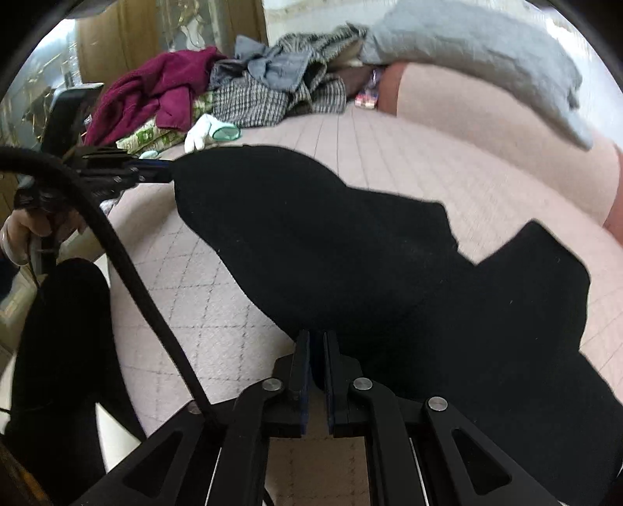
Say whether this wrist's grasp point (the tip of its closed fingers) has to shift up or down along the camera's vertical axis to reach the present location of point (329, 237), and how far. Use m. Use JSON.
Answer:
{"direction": "up", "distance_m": 0.061}

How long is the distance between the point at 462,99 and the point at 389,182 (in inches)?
16.59

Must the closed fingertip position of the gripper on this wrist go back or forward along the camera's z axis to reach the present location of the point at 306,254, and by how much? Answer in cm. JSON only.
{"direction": "forward", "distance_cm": 2.5}

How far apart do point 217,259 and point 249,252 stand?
0.157ft

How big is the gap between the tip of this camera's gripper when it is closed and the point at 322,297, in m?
0.026

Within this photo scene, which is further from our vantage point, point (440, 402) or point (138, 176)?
point (138, 176)

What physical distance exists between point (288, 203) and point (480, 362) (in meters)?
0.168

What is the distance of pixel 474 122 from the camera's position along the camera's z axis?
37.7cm

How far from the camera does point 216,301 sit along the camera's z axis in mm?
164

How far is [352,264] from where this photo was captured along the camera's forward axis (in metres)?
0.147

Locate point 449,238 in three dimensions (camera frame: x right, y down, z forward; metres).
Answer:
(0.121, -0.033, 0.185)

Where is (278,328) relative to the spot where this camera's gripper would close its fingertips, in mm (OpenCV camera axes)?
(-23, -3, 20)

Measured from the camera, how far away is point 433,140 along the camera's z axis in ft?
1.231

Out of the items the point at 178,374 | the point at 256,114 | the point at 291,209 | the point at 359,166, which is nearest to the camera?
the point at 178,374

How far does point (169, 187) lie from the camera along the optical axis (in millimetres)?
296

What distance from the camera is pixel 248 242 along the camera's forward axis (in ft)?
0.533

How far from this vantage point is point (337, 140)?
0.364m

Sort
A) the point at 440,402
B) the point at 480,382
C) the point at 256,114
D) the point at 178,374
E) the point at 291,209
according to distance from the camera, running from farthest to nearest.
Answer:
the point at 256,114 → the point at 291,209 → the point at 178,374 → the point at 480,382 → the point at 440,402

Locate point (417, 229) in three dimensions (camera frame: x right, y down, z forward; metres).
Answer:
(0.089, -0.039, 0.188)

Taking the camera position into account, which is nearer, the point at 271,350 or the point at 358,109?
the point at 271,350

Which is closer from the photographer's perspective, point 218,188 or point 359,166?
point 218,188

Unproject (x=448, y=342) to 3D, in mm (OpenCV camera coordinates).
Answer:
(81, 40, 122)

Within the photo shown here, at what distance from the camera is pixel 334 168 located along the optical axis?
289 mm

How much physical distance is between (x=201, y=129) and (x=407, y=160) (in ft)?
1.262

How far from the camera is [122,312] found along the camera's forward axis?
0.164 metres

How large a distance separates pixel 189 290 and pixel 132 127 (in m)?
0.506

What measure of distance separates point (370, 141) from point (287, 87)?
0.875ft
